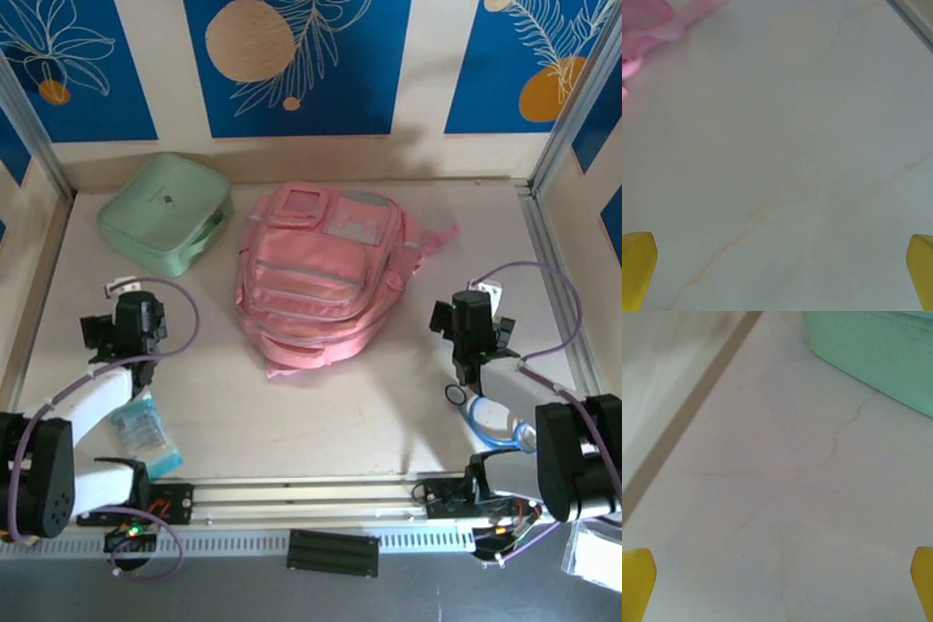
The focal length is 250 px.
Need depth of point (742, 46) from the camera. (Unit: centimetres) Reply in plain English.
The distance from the camera to point (742, 46) is 23.6 cm.

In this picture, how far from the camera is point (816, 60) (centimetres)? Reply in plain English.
Along the camera's viewing axis, point (816, 60) is 23.3 cm out.

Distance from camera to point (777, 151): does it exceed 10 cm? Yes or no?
Yes.

